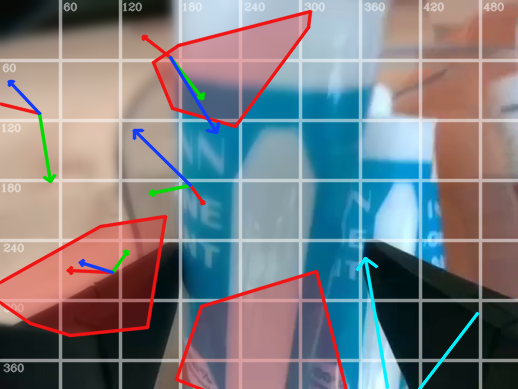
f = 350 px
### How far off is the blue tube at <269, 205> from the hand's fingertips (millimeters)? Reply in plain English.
30 millimetres.

